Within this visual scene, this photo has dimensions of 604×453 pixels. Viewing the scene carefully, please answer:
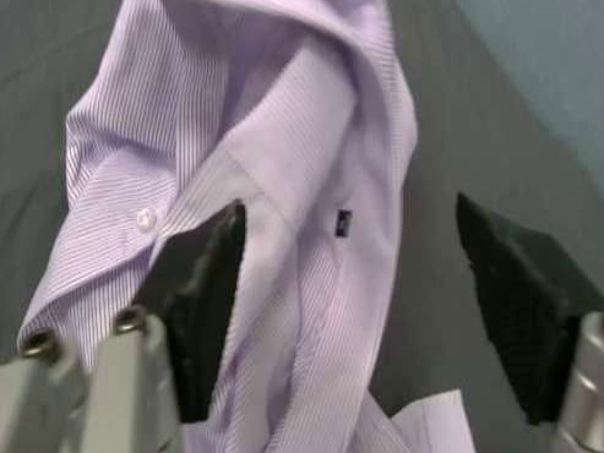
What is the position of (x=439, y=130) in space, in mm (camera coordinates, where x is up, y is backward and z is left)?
(54, -291, -102)

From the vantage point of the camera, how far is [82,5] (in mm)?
322

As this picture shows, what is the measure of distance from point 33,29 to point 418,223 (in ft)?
1.01

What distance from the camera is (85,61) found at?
12.07 inches

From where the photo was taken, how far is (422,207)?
0.27m

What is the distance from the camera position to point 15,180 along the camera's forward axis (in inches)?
10.87

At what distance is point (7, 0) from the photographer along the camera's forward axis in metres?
0.31

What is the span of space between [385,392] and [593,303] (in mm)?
153

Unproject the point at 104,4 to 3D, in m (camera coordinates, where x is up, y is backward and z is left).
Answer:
(0.135, -0.327, 0.160)

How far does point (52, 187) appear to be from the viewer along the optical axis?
0.28 metres

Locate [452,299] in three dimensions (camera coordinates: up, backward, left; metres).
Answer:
(-0.035, -0.252, -0.098)

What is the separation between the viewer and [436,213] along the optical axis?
0.27 m

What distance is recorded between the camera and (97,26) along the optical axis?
0.32 meters

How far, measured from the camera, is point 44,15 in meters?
0.31
